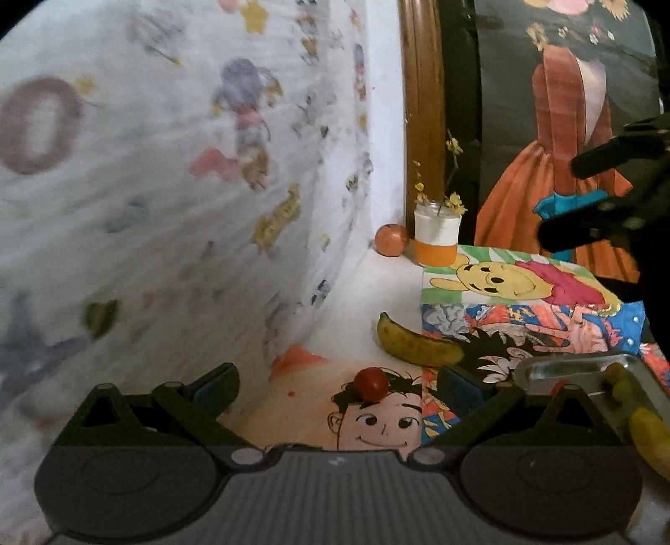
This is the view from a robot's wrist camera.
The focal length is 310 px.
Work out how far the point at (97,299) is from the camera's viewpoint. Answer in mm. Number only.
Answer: 92
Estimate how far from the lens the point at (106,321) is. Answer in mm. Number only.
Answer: 96
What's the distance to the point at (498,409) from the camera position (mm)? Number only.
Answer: 75
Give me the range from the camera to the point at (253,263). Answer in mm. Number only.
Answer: 192
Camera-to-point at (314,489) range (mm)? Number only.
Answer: 49
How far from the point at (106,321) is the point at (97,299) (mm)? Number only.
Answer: 10
